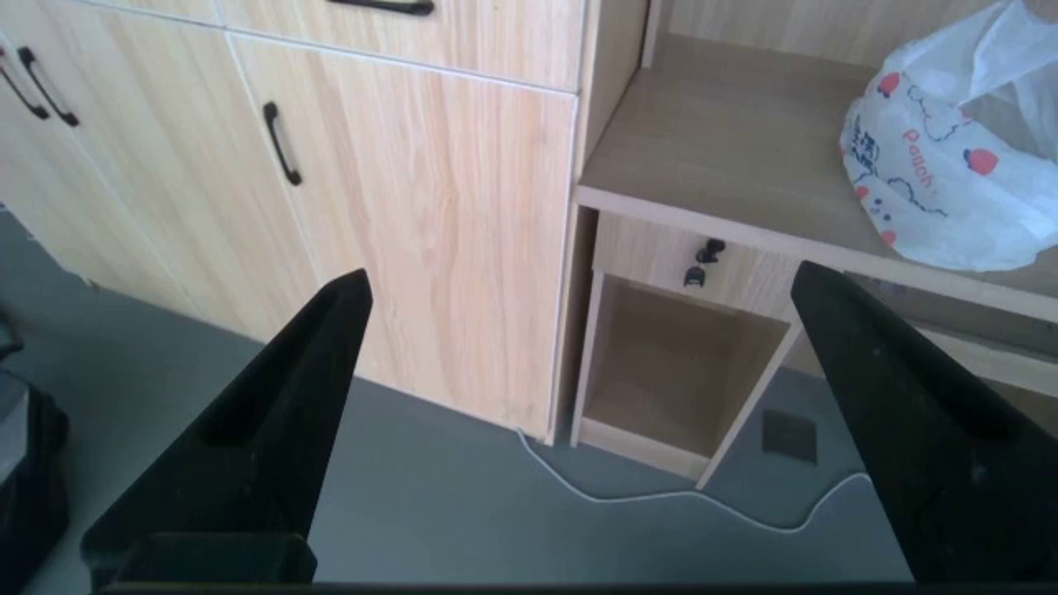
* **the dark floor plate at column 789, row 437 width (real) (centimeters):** 10.7
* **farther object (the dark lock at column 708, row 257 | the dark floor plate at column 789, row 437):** dark floor plate
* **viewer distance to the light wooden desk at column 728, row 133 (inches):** 26.5
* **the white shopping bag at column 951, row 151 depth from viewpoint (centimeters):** 50.9
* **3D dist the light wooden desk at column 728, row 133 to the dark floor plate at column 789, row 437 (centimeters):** 68.3
